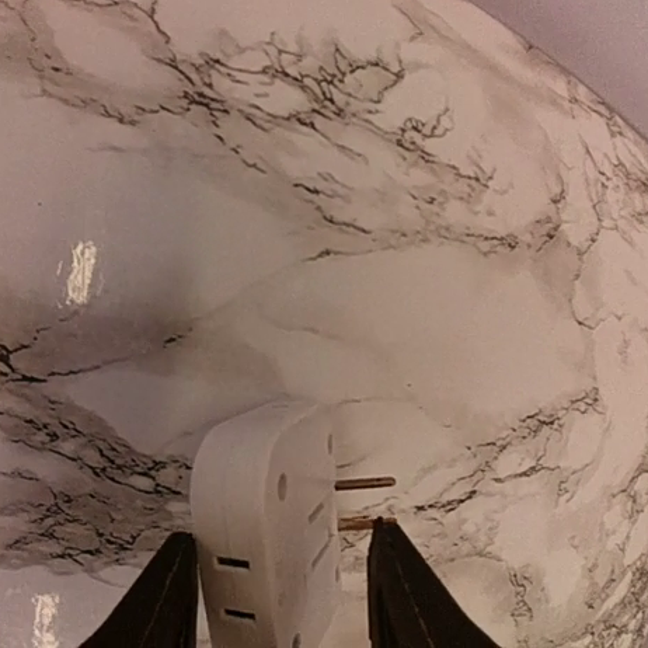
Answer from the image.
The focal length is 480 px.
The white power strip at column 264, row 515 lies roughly 0.016 m from the fingertips.
